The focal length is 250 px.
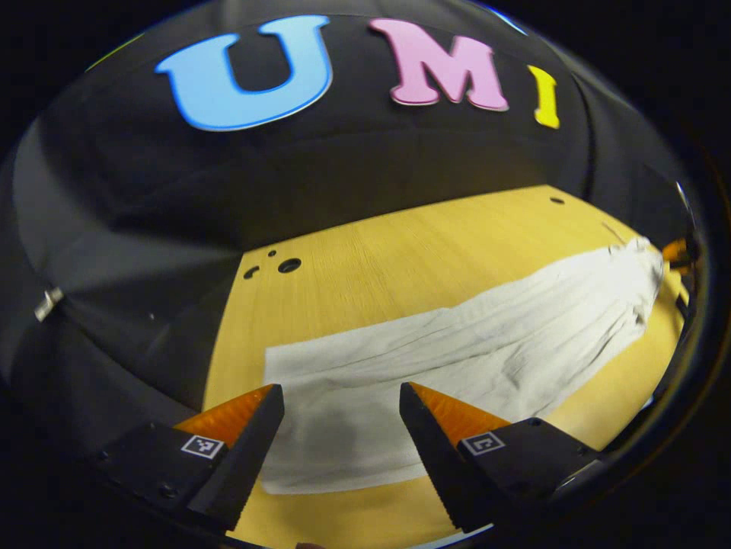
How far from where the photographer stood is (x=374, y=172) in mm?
485

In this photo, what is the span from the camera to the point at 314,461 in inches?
6.56

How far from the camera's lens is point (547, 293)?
292 millimetres

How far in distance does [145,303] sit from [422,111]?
78.9cm

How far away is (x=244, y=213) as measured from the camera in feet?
1.546

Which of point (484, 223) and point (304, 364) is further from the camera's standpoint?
point (484, 223)

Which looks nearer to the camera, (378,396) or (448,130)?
(378,396)

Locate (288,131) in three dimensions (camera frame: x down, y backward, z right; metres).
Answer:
(-0.288, -0.346, -0.127)

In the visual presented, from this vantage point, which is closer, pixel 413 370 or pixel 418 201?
pixel 413 370

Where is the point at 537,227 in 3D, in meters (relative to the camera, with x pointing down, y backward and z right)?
(-0.134, -0.495, 0.440)

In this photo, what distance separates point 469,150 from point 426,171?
134mm

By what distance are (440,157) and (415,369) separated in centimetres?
50.0

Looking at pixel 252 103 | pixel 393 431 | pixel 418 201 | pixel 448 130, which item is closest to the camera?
pixel 393 431

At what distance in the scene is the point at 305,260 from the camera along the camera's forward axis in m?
0.502

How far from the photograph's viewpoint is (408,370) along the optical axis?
0.819 feet

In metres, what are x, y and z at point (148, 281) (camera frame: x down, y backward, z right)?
(0.017, -0.411, -0.516)

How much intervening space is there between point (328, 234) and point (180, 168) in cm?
38.7

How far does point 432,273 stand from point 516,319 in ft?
0.568

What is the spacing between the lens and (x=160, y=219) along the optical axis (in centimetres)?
37.7

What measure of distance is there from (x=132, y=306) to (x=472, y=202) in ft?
3.172

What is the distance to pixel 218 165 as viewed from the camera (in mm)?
351

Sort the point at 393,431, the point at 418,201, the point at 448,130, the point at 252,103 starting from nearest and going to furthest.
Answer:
the point at 393,431 < the point at 252,103 < the point at 448,130 < the point at 418,201

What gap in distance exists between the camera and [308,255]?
517 millimetres
